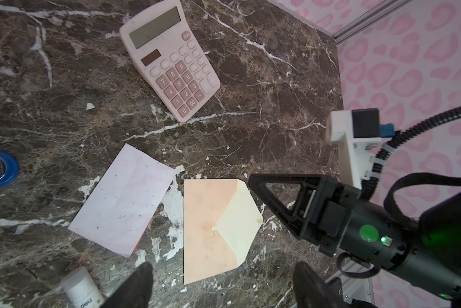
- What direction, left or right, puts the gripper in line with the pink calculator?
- left
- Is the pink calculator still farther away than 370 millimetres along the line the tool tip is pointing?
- no
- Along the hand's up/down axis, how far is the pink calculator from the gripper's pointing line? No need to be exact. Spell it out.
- up: one hundred six millimetres
